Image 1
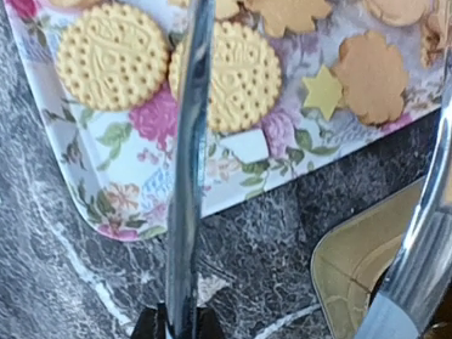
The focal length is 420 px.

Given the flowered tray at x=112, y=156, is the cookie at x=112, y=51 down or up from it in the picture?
up
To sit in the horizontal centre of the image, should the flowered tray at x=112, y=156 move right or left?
right
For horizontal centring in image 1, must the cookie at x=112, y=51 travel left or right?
right
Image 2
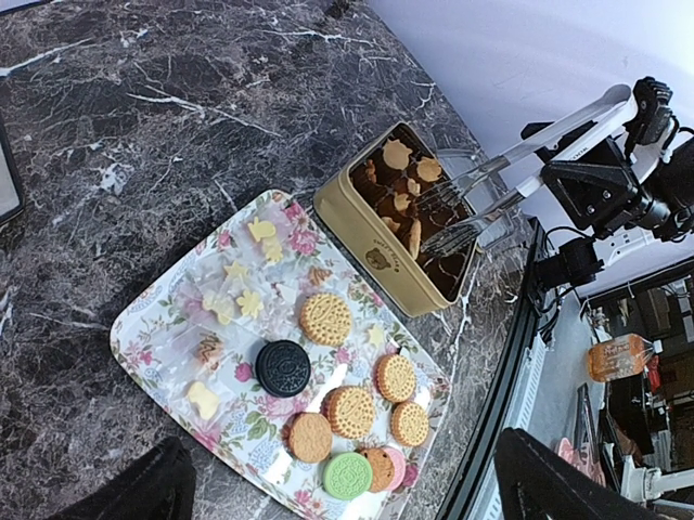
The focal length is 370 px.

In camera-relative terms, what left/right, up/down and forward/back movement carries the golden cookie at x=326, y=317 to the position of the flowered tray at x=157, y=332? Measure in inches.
4.6 inches to the left, then 0.1 inches down, then 3.3 inches back
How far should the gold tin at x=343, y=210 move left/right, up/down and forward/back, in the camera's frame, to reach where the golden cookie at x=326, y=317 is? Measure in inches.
0.6 inches to the left, then 3.8 inches down, then 1.6 inches back
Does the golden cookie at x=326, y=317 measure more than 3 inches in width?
no
